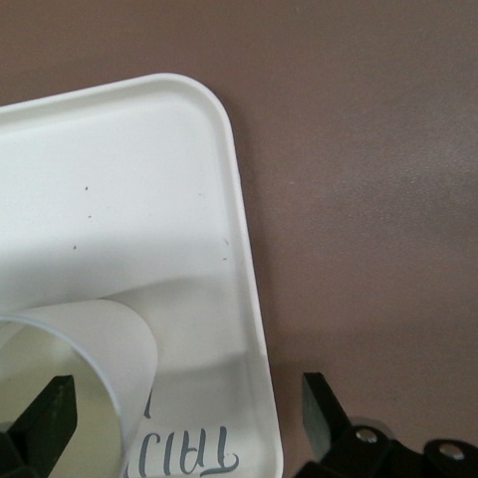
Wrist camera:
Gripper-view vertical move to the tray located at 100,191: up
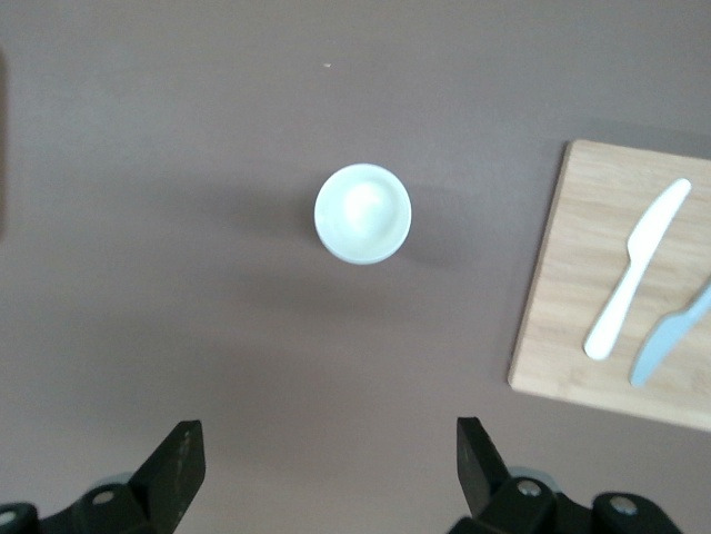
Gripper-view vertical move to the white plastic knife located at 650,228: up
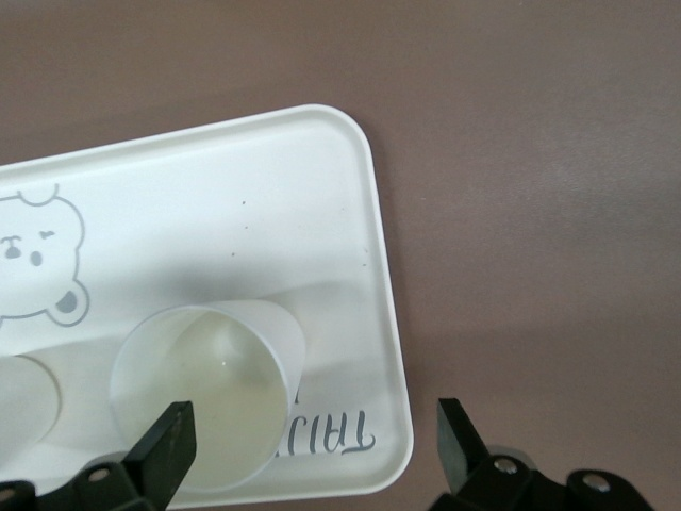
Gripper-view vertical move to the tray located at 256,207: up
